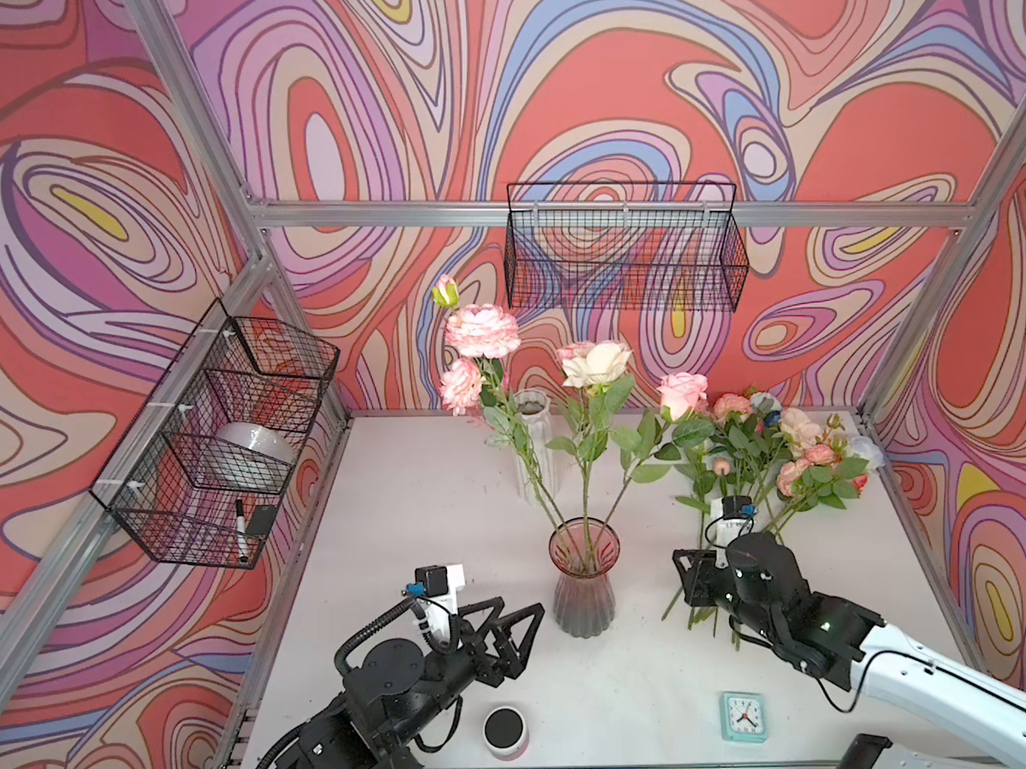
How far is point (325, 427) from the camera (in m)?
1.215
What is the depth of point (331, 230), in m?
0.957
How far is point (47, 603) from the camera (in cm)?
54.5
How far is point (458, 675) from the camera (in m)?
0.602
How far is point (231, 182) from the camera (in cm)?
85.7
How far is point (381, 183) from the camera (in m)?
0.905
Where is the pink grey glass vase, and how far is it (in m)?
(583, 551), 0.808 m
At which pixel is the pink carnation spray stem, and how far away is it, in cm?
(476, 335), 57.9 cm
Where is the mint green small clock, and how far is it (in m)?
(744, 715), 0.806 m
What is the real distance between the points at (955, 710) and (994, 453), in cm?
60.5
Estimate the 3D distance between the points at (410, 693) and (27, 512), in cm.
43.8
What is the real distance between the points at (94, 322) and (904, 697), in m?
0.956
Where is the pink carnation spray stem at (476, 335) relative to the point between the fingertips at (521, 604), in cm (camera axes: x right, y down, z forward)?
-3.4, -31.0, -11.6
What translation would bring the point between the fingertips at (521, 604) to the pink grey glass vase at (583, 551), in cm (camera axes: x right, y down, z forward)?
7.9, -4.9, 11.3
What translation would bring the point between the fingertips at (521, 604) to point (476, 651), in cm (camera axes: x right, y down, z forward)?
-3.6, 2.4, -10.3
